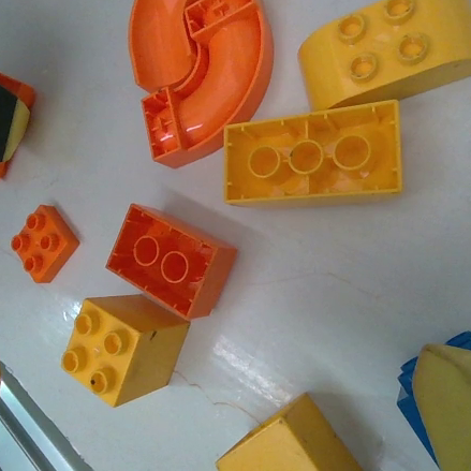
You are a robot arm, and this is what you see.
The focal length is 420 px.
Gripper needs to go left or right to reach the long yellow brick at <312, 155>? right
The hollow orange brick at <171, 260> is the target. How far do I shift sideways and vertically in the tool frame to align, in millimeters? 15 mm to the left / 25 mm down
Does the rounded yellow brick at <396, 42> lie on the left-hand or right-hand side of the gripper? right
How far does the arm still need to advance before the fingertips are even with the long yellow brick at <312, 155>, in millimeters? 80 mm
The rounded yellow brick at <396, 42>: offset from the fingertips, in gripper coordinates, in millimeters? 65 mm to the right / 60 mm up / 87 mm forward
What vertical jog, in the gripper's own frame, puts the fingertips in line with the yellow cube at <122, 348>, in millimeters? 43 mm down
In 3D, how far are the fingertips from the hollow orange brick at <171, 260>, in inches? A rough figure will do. 3 in
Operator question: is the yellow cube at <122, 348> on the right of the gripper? no
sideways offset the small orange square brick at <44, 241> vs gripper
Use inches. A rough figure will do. 3 in to the left
